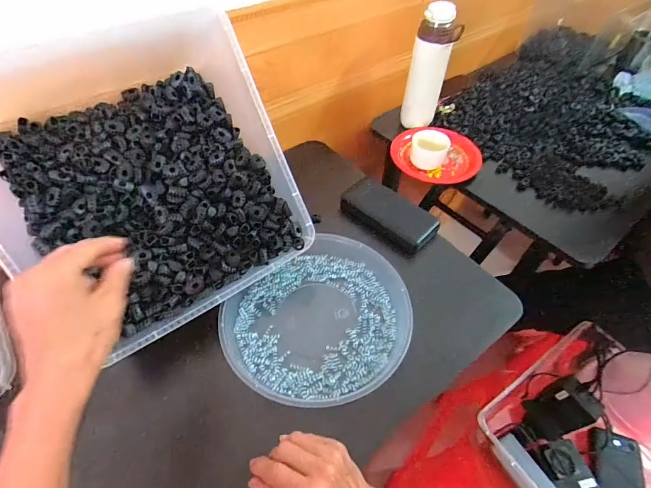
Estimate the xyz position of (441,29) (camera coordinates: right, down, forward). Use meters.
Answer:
(0.200, -0.371, 0.604)

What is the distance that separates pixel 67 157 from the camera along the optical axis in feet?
1.37

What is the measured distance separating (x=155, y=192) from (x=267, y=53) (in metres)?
0.30

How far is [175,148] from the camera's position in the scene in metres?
0.45

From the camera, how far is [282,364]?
42.4 centimetres

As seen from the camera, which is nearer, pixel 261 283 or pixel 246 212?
pixel 246 212

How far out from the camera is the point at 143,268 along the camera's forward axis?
0.40 m

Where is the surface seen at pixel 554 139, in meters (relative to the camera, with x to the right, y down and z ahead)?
(0.464, -0.211, 0.707)

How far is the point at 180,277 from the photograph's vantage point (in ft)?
1.35

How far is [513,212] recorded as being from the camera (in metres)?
0.65

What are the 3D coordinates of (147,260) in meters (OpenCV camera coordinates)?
(-0.205, 0.019, 0.402)

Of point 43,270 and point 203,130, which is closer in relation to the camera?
point 43,270

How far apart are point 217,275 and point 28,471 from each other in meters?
0.24

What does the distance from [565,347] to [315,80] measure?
682 mm

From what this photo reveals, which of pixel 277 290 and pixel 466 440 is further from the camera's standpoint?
pixel 466 440

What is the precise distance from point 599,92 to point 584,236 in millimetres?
463

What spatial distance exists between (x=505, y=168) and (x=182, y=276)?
1.999 ft

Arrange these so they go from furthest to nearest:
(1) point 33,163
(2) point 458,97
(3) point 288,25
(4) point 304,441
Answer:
(2) point 458,97 > (3) point 288,25 > (1) point 33,163 > (4) point 304,441

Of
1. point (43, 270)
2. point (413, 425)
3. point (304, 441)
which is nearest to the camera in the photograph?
point (43, 270)

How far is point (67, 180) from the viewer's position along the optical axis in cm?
41.2

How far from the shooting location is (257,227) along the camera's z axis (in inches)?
17.49

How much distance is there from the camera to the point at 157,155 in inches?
17.36

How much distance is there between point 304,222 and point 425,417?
76.7 cm
